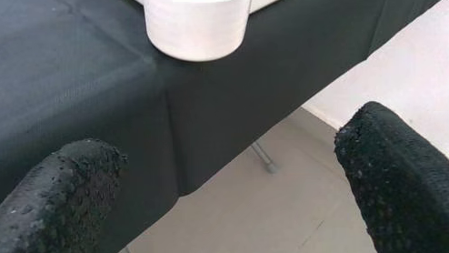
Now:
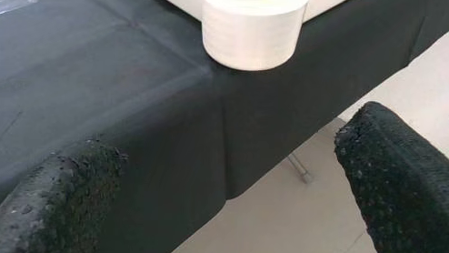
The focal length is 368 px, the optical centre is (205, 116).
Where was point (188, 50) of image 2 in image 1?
[132, 39]
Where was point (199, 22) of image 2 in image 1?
[142, 9]
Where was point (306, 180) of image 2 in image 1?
[271, 170]
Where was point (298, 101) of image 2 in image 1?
[251, 93]
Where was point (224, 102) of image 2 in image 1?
[168, 94]
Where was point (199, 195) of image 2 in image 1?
[146, 191]
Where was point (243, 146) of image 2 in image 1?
[192, 140]
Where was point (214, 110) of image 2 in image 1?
[159, 103]
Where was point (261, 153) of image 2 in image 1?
[212, 147]
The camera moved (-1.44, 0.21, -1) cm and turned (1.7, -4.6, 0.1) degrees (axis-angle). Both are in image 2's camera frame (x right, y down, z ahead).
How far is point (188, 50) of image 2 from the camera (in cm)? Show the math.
Same point in image 1: (132, 39)
Lens distortion: small
With the camera's turn undone = (132, 39) rotated by (-1.7, 4.6, -0.1) degrees = (162, 51)
Disparity in x = 162 - 188 = -26 px
Pixels from centre = 162 - 205 = -43 px
Depth = (focal length * move right - pixels from centre * move ahead) / disparity = (368 * (-1.44) - (-43) * (-1)) / (-26) = (-529.92 - 43) / (-26) = -572.92 / (-26) = 22.0 cm
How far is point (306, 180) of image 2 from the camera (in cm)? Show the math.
Same point in image 1: (271, 170)
Lens distortion: small
With the camera's turn undone = (271, 170) rotated by (-1.7, 4.6, -0.1) degrees = (303, 182)
Disparity in x = 303 - 306 = -3 px, too small to triangulate
Depth ≈ 97.8 cm
